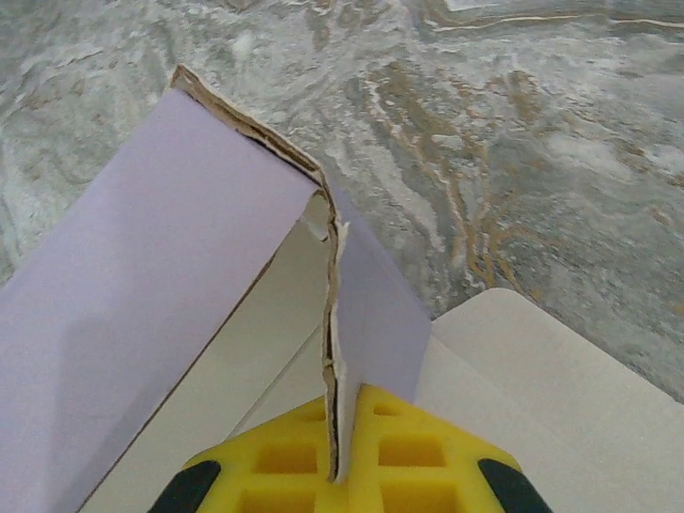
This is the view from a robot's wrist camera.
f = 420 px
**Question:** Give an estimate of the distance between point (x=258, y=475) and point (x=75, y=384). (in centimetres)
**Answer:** around 3.5 centimetres

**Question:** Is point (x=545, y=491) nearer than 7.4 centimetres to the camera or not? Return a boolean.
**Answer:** false

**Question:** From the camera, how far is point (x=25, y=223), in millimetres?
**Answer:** around 289 millimetres

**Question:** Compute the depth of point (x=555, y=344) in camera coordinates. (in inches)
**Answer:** around 6.6 inches

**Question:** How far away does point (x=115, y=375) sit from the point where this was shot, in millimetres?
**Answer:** around 68 millimetres

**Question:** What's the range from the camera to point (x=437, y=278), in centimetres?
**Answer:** around 19.3 centimetres

